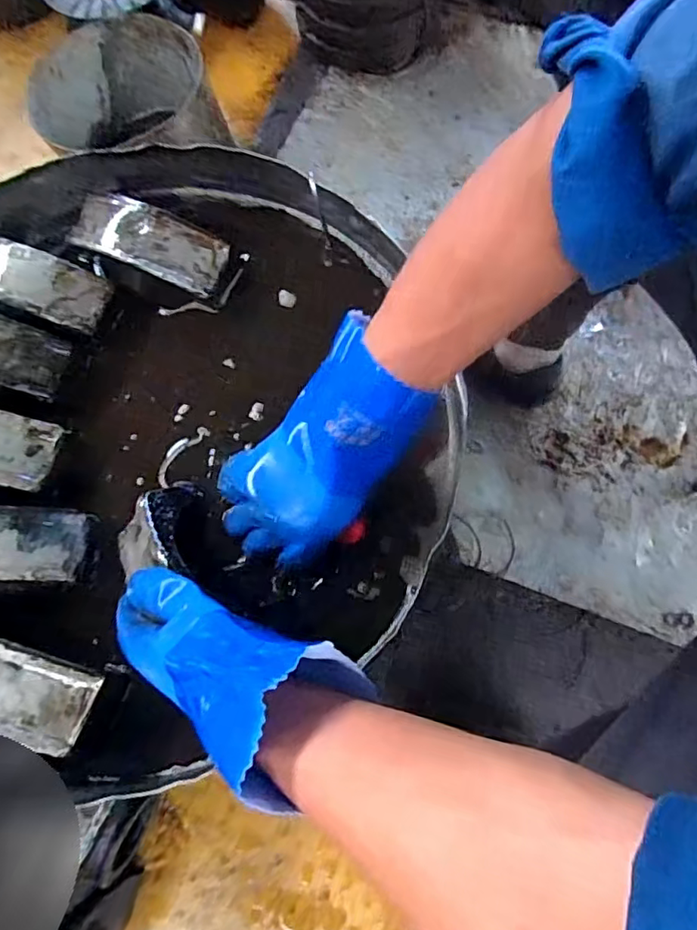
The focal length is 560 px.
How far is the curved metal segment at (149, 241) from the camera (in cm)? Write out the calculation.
Edge pixels: (80, 210), (223, 274)
Real size ≈ 15.0 cm
Size in the image = √((223 - 80)² + (274 - 210)²) = 157 px
Distance = focal length × real size / size in the image = 560 × 15.0 / 157 = 53.5 cm
